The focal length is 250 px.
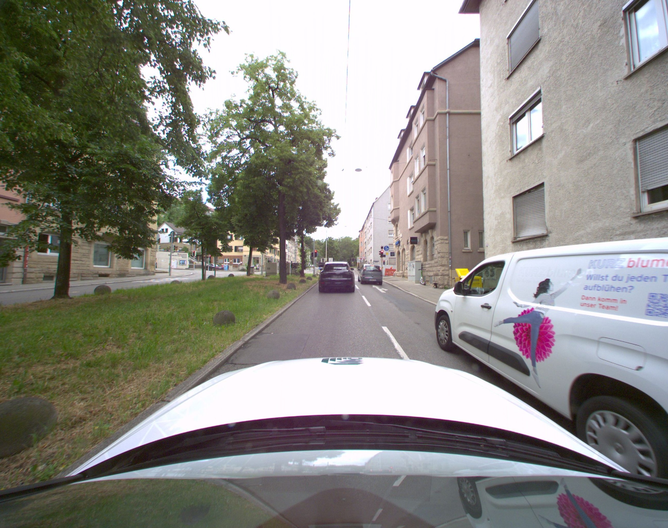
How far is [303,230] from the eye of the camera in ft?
68.6

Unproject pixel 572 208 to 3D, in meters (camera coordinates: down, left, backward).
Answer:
(-1.48, -6.56, -7.01)

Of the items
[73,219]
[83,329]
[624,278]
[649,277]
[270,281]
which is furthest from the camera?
[270,281]

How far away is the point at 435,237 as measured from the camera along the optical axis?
17.3m

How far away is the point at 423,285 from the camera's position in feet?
57.6

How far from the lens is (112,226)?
8.45 metres

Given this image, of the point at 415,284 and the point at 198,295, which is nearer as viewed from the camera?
the point at 198,295

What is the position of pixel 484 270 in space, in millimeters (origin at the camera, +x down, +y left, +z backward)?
(120, -2175, -3715)

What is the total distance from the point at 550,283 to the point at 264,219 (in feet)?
48.8

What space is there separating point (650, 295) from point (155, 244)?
40.3ft

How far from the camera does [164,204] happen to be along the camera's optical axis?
8.26 meters

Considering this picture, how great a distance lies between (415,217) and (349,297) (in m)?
12.1

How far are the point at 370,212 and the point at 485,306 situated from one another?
55.0 meters

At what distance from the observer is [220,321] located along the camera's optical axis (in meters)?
5.59

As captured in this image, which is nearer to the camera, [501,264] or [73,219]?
[501,264]

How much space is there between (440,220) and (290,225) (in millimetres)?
10250

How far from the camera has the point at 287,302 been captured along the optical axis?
942 centimetres

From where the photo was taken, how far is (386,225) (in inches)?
1955

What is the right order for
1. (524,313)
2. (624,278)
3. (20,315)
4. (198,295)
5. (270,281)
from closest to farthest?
(624,278)
(524,313)
(20,315)
(198,295)
(270,281)

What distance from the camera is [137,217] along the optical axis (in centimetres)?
881

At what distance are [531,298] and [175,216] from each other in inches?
675

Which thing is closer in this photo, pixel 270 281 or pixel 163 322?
pixel 163 322

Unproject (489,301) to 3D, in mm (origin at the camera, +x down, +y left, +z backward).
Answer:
(518, -2011, -3340)
